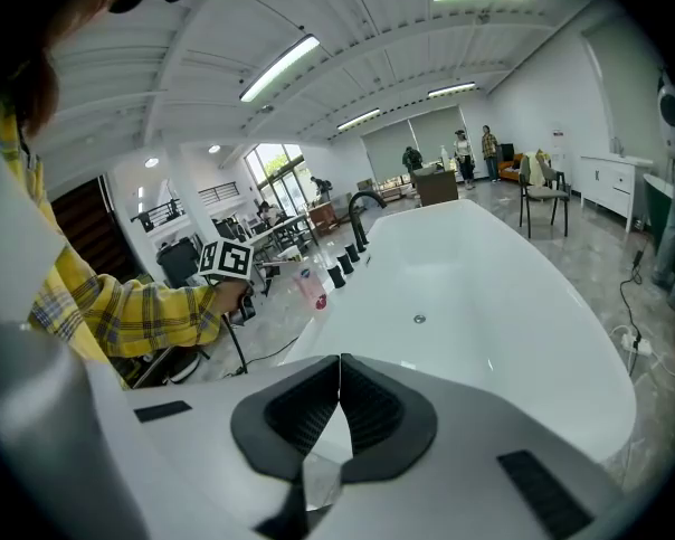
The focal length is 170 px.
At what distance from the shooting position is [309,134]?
3911 millimetres

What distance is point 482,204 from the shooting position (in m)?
2.353

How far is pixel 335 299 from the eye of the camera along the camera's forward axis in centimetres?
58.3

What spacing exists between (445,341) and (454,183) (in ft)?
6.026

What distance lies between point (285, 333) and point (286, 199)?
18.998 ft

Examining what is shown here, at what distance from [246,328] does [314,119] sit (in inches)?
187.47

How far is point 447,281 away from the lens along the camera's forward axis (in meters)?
1.019

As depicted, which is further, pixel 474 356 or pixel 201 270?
pixel 474 356

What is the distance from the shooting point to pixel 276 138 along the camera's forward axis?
328.6 centimetres

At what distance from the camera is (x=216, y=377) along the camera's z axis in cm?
117.9

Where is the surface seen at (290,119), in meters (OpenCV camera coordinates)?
(-1.073, -3.377, 2.989)

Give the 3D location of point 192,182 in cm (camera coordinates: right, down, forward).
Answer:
(-202.5, -122.5, 179.8)

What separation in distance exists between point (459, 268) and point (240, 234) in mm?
3052

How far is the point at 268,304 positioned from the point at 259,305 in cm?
16.8

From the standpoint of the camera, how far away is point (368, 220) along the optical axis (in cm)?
403.2

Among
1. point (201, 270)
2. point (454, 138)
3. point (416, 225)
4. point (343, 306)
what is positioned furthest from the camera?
point (454, 138)

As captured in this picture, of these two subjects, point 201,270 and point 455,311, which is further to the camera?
point 455,311

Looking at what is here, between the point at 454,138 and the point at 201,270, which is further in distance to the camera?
the point at 454,138

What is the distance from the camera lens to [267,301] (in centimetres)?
215.4

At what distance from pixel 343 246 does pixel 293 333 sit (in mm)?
1899

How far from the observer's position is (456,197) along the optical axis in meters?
1.676

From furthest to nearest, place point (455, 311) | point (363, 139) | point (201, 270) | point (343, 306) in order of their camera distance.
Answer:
1. point (363, 139)
2. point (455, 311)
3. point (343, 306)
4. point (201, 270)

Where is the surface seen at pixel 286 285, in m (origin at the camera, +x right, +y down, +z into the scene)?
(-0.729, 0.223, 2.363)
